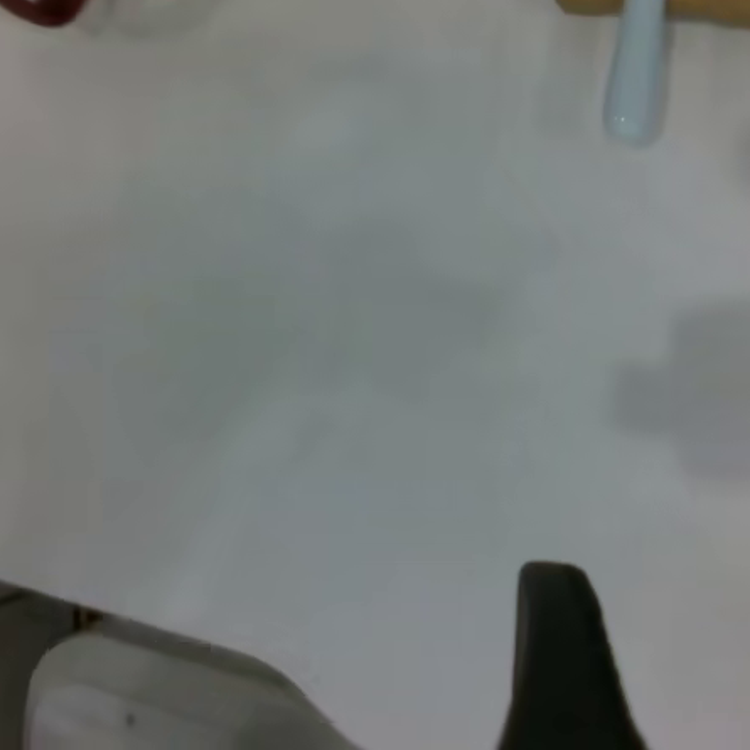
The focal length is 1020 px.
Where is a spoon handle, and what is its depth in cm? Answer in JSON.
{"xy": [641, 59], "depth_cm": 32.4}
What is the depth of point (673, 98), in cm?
33.8
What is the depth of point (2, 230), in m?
0.424
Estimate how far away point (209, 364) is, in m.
0.399
